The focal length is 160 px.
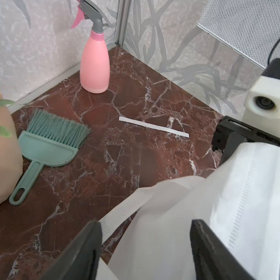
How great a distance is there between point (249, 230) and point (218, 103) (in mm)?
658

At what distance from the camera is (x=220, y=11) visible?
46.9 centimetres

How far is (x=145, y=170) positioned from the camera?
40.0cm

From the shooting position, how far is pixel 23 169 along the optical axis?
325mm

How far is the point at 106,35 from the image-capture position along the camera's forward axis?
610 mm

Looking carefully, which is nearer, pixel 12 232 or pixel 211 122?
pixel 12 232

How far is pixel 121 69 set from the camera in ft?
1.866

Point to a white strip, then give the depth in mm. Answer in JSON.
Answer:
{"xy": [153, 125], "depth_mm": 480}

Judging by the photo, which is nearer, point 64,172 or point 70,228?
point 70,228

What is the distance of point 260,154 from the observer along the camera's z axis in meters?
0.134

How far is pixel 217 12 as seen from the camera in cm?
47.3

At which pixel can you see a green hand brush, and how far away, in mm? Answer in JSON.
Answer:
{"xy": [50, 143], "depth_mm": 358}

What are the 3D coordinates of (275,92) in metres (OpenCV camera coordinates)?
(0.123, -0.040, 0.137)

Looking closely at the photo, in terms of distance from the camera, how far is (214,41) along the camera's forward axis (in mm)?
533

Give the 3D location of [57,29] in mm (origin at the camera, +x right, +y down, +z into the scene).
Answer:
(-215, -269, 417)

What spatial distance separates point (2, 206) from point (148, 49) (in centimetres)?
66.1

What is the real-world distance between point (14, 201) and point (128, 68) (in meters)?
0.495

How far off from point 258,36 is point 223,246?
0.605 m

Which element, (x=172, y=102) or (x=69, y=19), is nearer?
(x=69, y=19)
